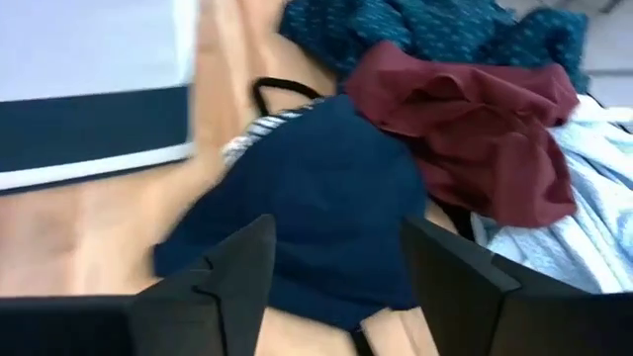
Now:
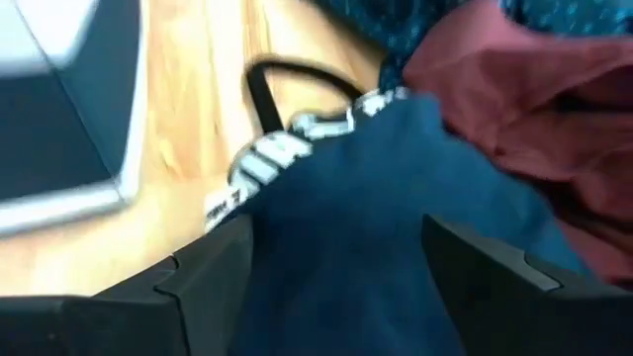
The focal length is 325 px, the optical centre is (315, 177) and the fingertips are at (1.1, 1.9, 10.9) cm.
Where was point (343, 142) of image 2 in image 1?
[296, 120]
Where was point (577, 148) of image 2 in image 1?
[429, 120]
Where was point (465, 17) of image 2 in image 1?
[373, 52]
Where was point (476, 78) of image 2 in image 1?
[374, 86]
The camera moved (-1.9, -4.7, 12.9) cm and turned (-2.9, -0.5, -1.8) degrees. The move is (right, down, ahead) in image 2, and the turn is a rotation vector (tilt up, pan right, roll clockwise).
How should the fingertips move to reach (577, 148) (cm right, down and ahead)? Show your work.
In image 1: (429, 120)
Lens distortion: small
With the camera's turn undone = (429, 120) rotated by (2.9, 0.5, 1.8) degrees = (435, 106)
Parallax in x = 435 - 577 = -142 px
Pixels from centre = 435 - 315 = 120 px
Depth = (focal length · move right - pixels from centre · move ahead) / parallax = (325 · (-1.9) - 120 · 12.9) / (-142) = (-617.5 - 1548) / (-142) = -2165.5 / (-142) = 15.2 cm
Right of the camera ≈ 12.4 cm
Down from the camera ≈ -1.4 cm
Offset = (right, down, depth) - fingertips = (12.4, -1.4, 15.2) - (1.1, 1.9, 10.9) = (11.3, -3.3, 4.3) cm
Is that point where the fingertips would close? no
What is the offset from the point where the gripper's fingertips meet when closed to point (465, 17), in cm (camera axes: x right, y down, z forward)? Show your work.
In image 1: (373, 52)
Lens distortion: small
With the camera's turn undone = (373, 52) rotated by (2.9, 0.5, 1.8) degrees = (381, 34)
Parallax in x = 381 - 465 = -84 px
Pixels from centre = 381 - 315 = 66 px
Depth = (focal length · move right - pixels from centre · move ahead) / parallax = (325 · (-1.9) - 66 · 12.9) / (-84) = (-617.5 - 851.4) / (-84) = -1468.9 / (-84) = 17.5 cm
Right of the camera = (x - centre x) · depth / focal length = (465 - 315) · 17.5 / 325 = 8.1 cm
Down from the camera = (y - centre y) · depth / focal length = (17 - 177) · 17.5 / 325 = -8.6 cm
Offset = (right, down, depth) - fingertips = (8.1, -8.6, 17.5) - (1.1, 1.9, 10.9) = (7.0, -10.5, 6.6) cm
Is that point where the fingertips would close? no
